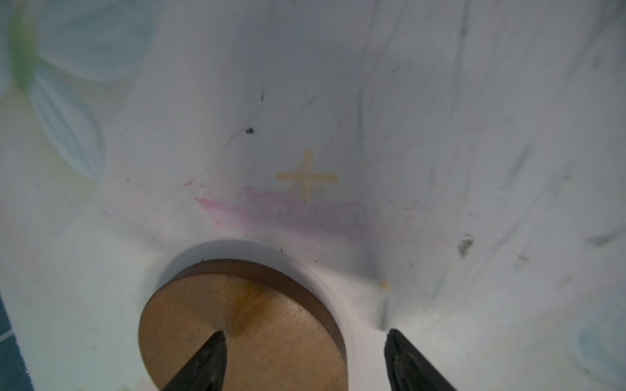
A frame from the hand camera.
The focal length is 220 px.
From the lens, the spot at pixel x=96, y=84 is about 9.1 centimetres away.
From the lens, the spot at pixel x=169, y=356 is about 11.6 centimetres away.
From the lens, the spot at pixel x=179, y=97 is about 8.7 centimetres away.
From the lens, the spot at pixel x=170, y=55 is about 8.3 centimetres away.
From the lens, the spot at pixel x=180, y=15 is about 7.9 centimetres away.
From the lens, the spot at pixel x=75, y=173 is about 10.7 centimetres away.
